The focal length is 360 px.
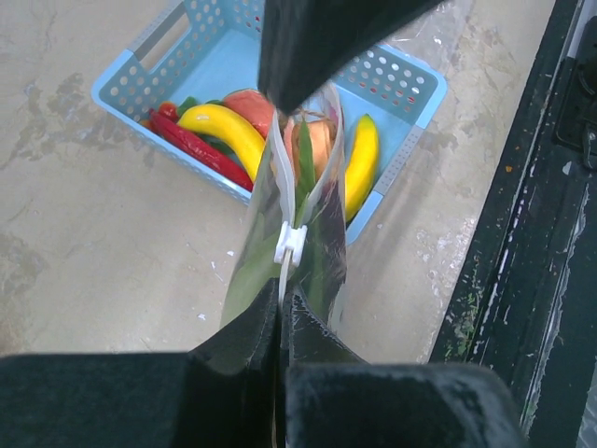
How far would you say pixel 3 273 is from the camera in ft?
1.26

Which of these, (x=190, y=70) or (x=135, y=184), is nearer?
(x=135, y=184)

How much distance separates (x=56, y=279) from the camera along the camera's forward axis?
15.02 inches

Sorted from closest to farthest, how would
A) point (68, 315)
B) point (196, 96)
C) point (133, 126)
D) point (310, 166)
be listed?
1. point (310, 166)
2. point (133, 126)
3. point (68, 315)
4. point (196, 96)

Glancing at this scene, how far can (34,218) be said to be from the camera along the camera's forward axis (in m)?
0.40

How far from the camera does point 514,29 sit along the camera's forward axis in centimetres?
47.6

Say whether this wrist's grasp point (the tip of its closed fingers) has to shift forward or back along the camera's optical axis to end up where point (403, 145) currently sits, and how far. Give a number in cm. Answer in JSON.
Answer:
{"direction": "forward", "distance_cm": 18.7}

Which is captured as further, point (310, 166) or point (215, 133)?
point (215, 133)

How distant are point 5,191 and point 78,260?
0.13 m

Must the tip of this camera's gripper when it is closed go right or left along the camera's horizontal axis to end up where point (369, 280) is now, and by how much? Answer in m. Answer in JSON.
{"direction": "right", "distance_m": 0.078}

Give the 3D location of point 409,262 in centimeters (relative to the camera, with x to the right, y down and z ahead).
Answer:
(11.3, 3.8, 38.9)

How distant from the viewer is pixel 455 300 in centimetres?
38.0

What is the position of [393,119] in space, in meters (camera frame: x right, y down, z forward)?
(0.108, -0.130, 0.434)

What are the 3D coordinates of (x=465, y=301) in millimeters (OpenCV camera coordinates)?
(170, 78, 379)

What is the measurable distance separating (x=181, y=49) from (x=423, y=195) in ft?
1.07

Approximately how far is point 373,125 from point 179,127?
0.21 meters

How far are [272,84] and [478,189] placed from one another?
14.23 inches

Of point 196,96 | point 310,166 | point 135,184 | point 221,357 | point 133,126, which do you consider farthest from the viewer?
point 196,96

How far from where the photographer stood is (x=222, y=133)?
1.258 feet

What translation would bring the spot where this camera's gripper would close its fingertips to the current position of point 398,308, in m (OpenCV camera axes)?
(0.107, 0.059, 0.227)

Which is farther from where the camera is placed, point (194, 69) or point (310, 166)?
point (194, 69)

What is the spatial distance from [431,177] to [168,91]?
12.87 inches

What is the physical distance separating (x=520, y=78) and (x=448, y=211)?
0.688 feet

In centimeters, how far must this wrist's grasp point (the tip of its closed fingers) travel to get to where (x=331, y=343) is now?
6.5

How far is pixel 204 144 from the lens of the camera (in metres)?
0.38

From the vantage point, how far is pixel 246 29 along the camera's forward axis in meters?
0.46

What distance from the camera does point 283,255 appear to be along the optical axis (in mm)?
132
